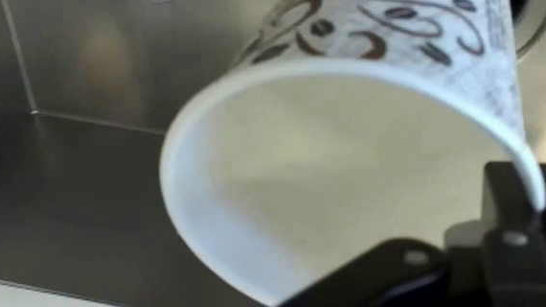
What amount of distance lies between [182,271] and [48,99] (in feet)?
0.608

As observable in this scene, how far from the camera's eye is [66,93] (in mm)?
521

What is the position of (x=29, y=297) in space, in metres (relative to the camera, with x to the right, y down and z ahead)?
(-0.128, 0.077, 0.406)

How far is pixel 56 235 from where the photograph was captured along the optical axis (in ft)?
1.476

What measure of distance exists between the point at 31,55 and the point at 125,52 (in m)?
0.070

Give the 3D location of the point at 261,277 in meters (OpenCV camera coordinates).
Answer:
(-0.002, 0.033, 0.188)

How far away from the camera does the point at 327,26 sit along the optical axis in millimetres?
151

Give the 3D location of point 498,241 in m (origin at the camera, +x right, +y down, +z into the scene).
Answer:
(0.041, 0.016, 0.123)

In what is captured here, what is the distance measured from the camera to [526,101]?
1.338ft

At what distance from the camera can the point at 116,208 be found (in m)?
0.469

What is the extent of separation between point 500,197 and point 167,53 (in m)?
0.358

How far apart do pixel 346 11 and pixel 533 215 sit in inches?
2.38

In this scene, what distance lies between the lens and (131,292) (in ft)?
1.336

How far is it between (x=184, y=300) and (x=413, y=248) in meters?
0.297

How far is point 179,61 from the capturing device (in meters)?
0.476

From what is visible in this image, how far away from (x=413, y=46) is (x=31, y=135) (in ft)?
1.431

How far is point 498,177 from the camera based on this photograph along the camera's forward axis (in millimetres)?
153

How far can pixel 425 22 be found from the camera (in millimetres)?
152
